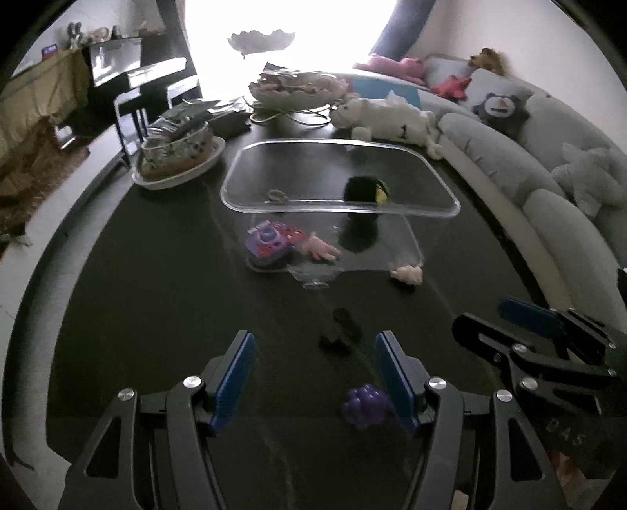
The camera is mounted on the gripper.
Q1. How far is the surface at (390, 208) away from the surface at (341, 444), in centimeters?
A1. 20.6

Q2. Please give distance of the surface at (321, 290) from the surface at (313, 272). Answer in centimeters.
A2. 2.1

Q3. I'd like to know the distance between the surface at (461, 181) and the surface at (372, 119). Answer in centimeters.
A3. 95.4

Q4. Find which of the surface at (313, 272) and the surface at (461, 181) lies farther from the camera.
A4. surface at (461, 181)

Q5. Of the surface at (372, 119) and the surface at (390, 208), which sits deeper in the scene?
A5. surface at (372, 119)

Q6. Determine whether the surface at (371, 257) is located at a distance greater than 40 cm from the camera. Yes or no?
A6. no

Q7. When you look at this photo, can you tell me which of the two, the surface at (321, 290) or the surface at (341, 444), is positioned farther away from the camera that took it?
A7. surface at (321, 290)

